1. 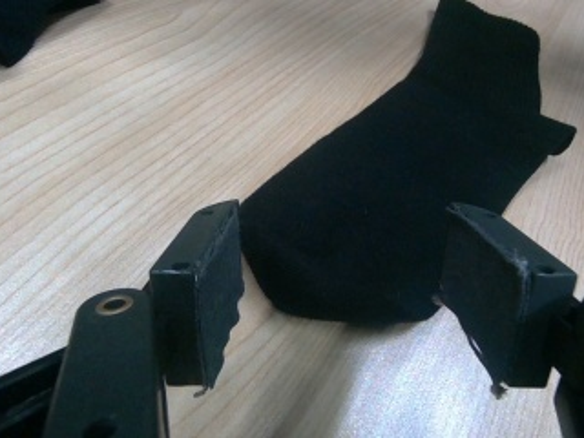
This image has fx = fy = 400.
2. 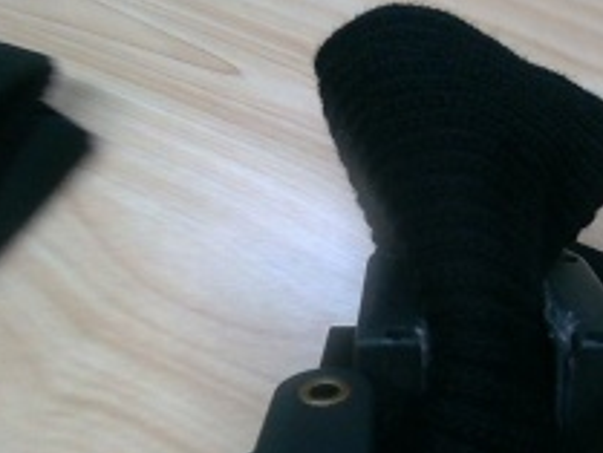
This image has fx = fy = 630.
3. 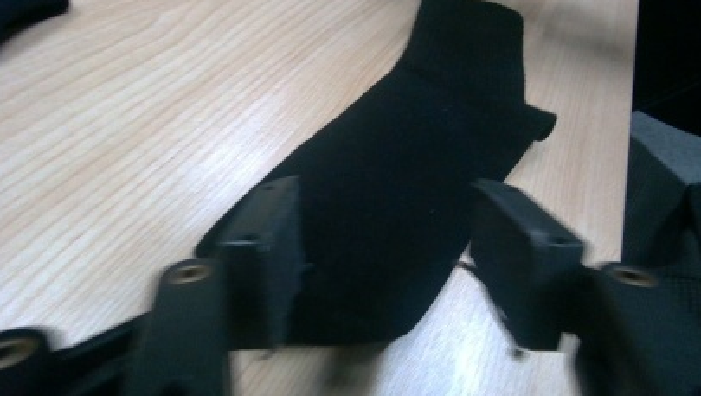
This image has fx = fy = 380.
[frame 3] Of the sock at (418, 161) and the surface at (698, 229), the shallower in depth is the sock at (418, 161).
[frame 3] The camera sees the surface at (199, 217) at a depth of 14 centimeters.
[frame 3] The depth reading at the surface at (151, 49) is 18 centimeters.
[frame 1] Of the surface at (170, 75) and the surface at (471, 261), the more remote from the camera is the surface at (170, 75).
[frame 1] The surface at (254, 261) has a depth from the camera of 13 centimeters.
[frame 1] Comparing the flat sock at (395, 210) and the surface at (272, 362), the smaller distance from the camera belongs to the surface at (272, 362).
